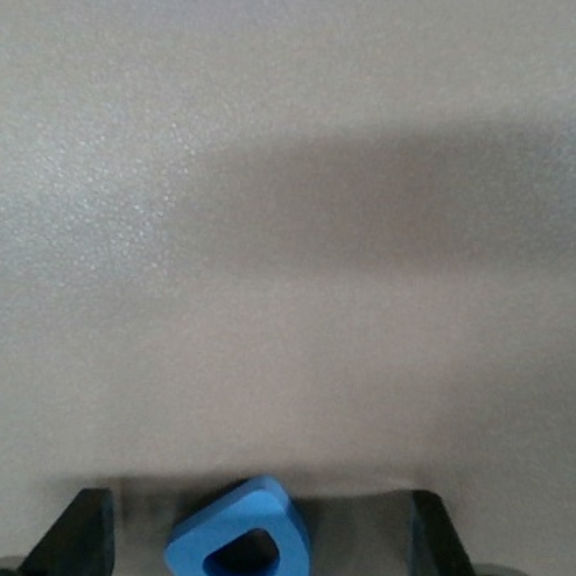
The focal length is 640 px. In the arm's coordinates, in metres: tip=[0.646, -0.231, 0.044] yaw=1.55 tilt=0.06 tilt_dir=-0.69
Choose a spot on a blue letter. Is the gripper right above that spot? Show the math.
Blue letter: at (244, 552)
Spot straight below the gripper: (260, 528)
Error right in the picture ≈ -0.005 m
Error up in the picture ≈ -0.006 m
Picture right, in the arm's axes = (cos(yaw), sin(yaw)) = (cos(1.55), sin(1.55)) = (0.021, 1.000)
Picture up, in the arm's axes = (-sin(yaw), cos(yaw)) = (-1.000, 0.021)
Move = error right × picture right + error up × picture up = -0.005 × (0.021, 1.000) + (-0.006) × (-1.000, 0.021) = (0.006, -0.005) m
Goal = tip + move = (0.646, -0.231) + (0.006, -0.005) = (0.652, -0.236) m
Length of the move = √(0.006² + (-0.005)²) = 0.008 m
Lined up (within 0.02 m)? 0.008 < 0.02, so yes
